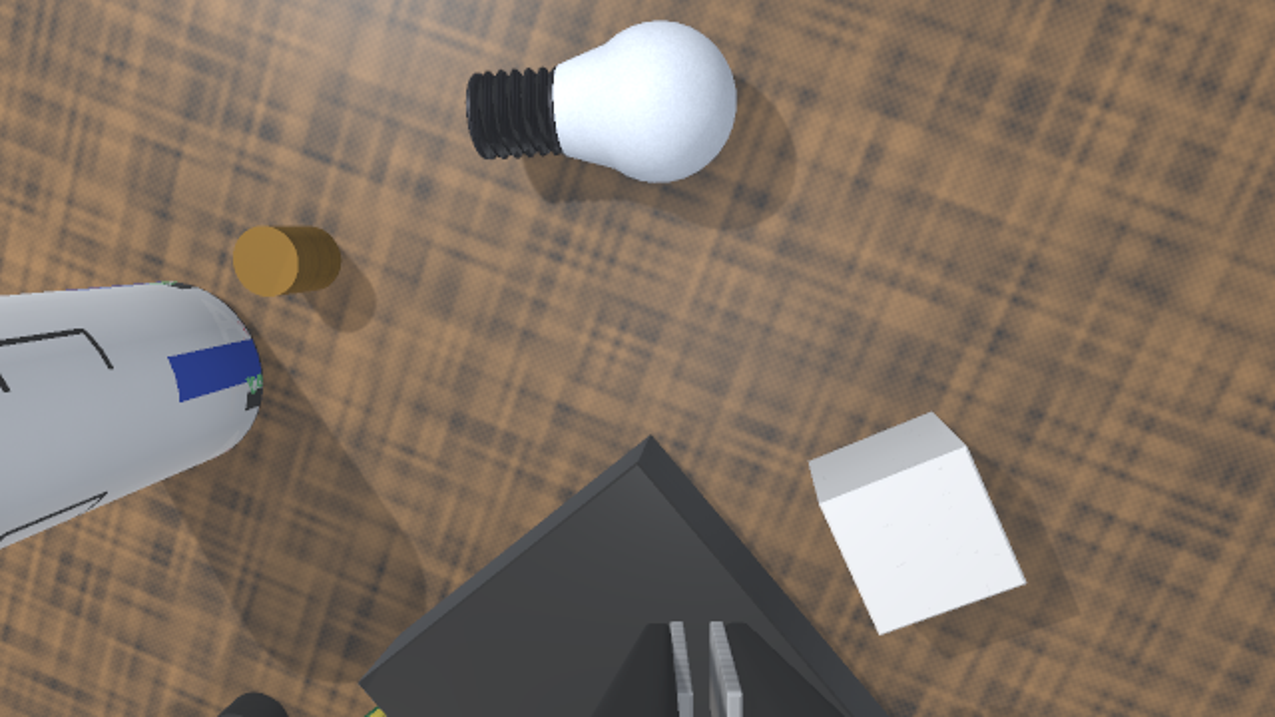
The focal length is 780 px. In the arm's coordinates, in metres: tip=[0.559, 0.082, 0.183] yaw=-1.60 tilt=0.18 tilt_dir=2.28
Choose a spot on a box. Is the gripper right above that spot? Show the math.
Box: pixel (598, 606)
Where the gripper would land: (719, 471)
Gap right in the picture ≈ -0.036 m
Gap up in the picture ≈ -0.035 m
Picture right, in the arm's axes = (cos(yaw), sin(yaw)) = (cos(-1.60), sin(-1.60)) = (-0.029, -1.000)
Picture up, in the arm's axes = (-sin(yaw), cos(yaw)) = (1.000, -0.029)
Move = gap right × picture right + gap up × picture up = -0.036 × (-0.029, -1.000) + (-0.035) × (1.000, -0.029) = (-0.034, 0.037) m
New position = tip + move = (0.559, 0.082) + (-0.034, 0.037) = (0.525, 0.119) m
Distance to move = √((-0.034)² + 0.037²) = 0.050 m
Lined up (within 0.02 m)? 0.050 ≥ 0.02, so no
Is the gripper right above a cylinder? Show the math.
Cylinder: pixel (285, 259)
Where the gripper would land: (719, 471)
Gap right in the picture ≈ -0.135 m
Gap up in the picture ≈ 0.072 m
Picture right, in the arm's axes = (cos(yaw), sin(yaw)) = (cos(-1.60), sin(-1.60)) = (-0.029, -1.000)
Picture up, in the arm's axes = (-sin(yaw), cos(yaw)) = (1.000, -0.029)
Move = gap right × picture right + gap up × picture up = -0.135 × (-0.029, -1.000) + 0.072 × (1.000, -0.029) = (0.076, 0.133) m
New position = tip + move = (0.559, 0.082) + (0.076, 0.133) = (0.635, 0.215) m
Distance to move = √(0.076² + 0.133²) = 0.153 m
Lined up (within 0.02 m)? 0.153 ≥ 0.02, so no
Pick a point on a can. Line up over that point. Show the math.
Can: pixel (114, 395)
Where the gripper would land: (719, 471)
Gap right in the picture ≈ -0.162 m
Gap up in the picture ≈ 0.037 m
Picture right, in the arm's axes = (cos(yaw), sin(yaw)) = (cos(-1.60), sin(-1.60)) = (-0.029, -1.000)
Picture up, in the arm's axes = (-sin(yaw), cos(yaw)) = (1.000, -0.029)
Move = gap right × picture right + gap up × picture up = -0.162 × (-0.029, -1.000) + 0.037 × (1.000, -0.029) = (0.042, 0.161) m
New position = tip + move = (0.559, 0.082) + (0.042, 0.161) = (0.601, 0.243) m
Distance to move = √(0.042² + 0.161²) = 0.166 m
Lined up before the move (within 0.02 m)? 0.166 ≥ 0.02, so no
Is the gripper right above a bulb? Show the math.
Bulb: pixel (614, 104)
Where the gripper would land: (719, 471)
Gap right in the picture ≈ -0.027 m
Gap up in the picture ≈ 0.114 m
Picture right, in the arm's axes = (cos(yaw), sin(yaw)) = (cos(-1.60), sin(-1.60)) = (-0.029, -1.000)
Picture up, in the arm's axes = (-sin(yaw), cos(yaw)) = (1.000, -0.029)
Move = gap right × picture right + gap up × picture up = -0.027 × (-0.029, -1.000) + 0.114 × (1.000, -0.029) = (0.115, 0.024) m
New position = tip + move = (0.559, 0.082) + (0.115, 0.024) = (0.674, 0.106) m
Distance to move = √(0.115² + 0.024²) = 0.117 m
Lined up (within 0.02 m)? 0.117 ≥ 0.02, so no
